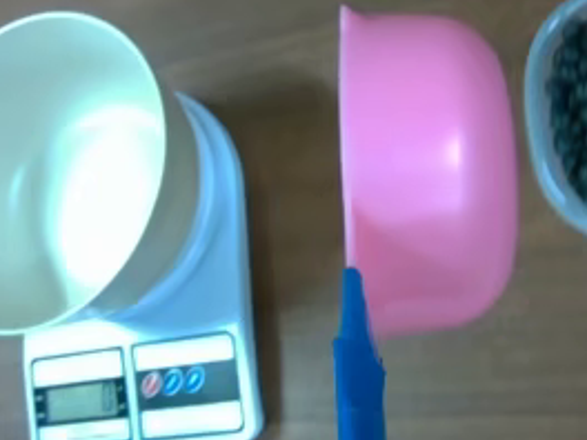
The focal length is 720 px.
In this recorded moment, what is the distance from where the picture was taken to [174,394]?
412 mm

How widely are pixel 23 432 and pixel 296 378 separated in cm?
19.3

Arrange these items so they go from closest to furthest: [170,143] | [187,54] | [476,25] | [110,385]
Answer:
[170,143] < [476,25] < [110,385] < [187,54]

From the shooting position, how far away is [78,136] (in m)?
0.45

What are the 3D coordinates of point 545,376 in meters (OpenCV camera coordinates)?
(0.126, 0.078, 0.345)

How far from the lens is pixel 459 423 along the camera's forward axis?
1.179 ft

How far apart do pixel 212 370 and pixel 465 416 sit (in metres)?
0.14

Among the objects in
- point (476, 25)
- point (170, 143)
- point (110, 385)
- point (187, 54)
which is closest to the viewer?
point (170, 143)

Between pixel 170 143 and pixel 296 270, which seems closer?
pixel 170 143

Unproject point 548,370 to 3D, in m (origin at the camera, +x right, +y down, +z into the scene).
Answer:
(0.127, 0.075, 0.345)

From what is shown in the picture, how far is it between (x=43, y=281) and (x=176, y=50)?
0.17 metres

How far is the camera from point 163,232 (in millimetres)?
362

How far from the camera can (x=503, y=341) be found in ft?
1.17

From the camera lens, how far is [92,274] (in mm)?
432

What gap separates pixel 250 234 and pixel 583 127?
0.684ft

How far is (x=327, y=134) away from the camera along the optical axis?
42.6 centimetres

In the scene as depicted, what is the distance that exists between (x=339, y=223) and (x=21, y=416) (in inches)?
9.62

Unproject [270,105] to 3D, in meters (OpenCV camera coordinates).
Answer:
(-0.012, -0.070, 0.448)

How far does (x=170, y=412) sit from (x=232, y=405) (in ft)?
0.13

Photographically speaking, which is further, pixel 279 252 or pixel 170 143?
pixel 279 252

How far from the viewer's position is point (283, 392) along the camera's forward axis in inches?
15.94

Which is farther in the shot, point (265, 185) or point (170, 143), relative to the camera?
point (265, 185)

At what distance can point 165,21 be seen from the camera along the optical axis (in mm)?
497
